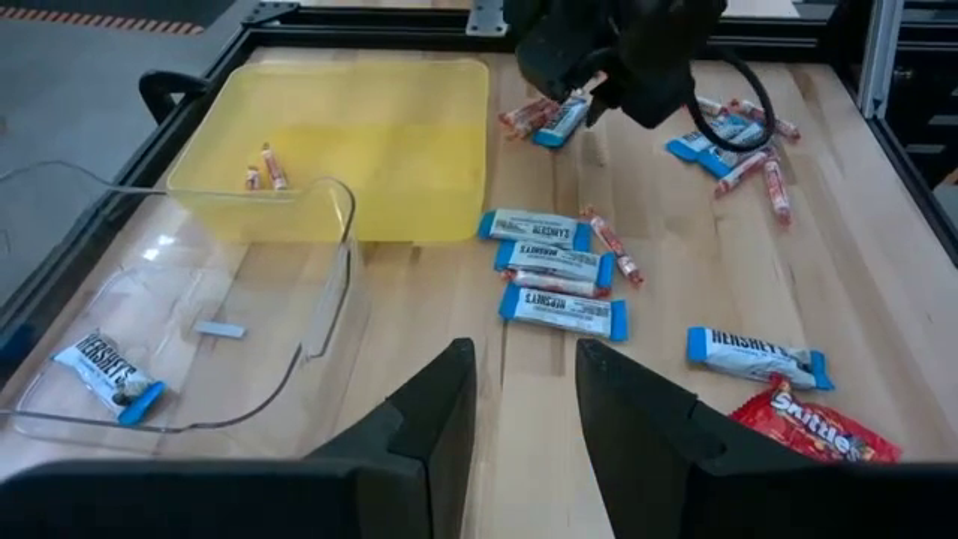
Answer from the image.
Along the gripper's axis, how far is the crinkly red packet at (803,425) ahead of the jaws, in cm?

15.6

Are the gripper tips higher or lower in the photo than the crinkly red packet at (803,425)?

higher

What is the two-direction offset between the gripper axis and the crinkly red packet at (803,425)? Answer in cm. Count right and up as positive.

19.1, -13.8

